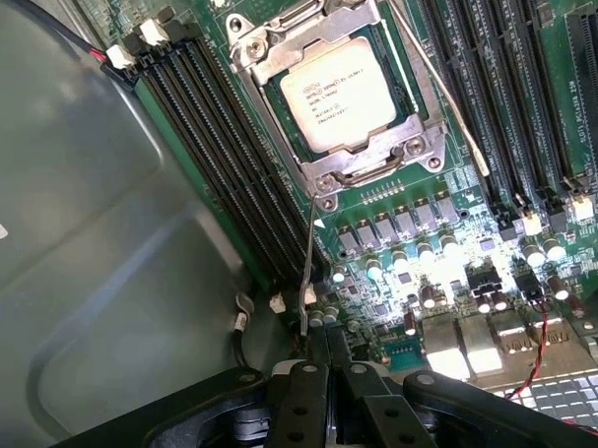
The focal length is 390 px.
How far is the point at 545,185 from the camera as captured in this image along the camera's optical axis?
17.8cm

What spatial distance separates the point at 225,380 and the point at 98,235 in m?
0.084

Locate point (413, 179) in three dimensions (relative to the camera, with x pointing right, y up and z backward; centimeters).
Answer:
(5.7, 2.2, -19.3)

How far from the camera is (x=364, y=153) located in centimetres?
18.2

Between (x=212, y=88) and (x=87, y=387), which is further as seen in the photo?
(x=212, y=88)

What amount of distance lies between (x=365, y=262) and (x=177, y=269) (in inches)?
4.00

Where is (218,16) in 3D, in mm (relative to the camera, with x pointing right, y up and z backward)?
(-36, 92, -173)

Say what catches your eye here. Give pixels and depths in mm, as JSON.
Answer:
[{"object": "cpu", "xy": [340, 95], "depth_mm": 172}, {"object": "thin latch lever", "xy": [310, 258], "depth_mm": 212}]

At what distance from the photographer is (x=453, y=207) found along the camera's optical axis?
190 millimetres

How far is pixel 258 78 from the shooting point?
175 mm

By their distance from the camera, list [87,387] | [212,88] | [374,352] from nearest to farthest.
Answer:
[87,387]
[212,88]
[374,352]

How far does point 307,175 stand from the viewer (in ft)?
0.635

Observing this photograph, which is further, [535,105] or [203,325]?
[203,325]

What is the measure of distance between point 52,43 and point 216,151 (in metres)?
0.081

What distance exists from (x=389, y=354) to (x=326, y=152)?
14.0 cm

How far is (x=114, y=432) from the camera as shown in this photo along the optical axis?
0.255 ft

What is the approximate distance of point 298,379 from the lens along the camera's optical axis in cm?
10.1

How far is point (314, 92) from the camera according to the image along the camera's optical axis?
0.173m
